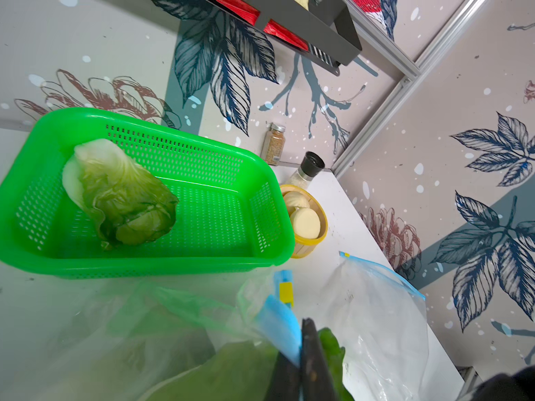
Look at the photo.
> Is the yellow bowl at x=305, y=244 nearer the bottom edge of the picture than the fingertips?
No.
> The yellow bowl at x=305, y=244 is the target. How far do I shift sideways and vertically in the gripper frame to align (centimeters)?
The sideways and vertical offset from the gripper's axis to the yellow bowl at x=305, y=244 is 2.1 centimeters to the right and 22.3 centimeters down.
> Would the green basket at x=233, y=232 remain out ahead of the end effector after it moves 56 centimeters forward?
No.
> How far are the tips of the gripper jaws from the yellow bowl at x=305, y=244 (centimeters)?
41.3 centimeters, roughly.
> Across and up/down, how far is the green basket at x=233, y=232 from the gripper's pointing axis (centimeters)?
Go 13.4 centimeters to the left and 19.1 centimeters down.
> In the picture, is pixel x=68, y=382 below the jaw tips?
Yes.
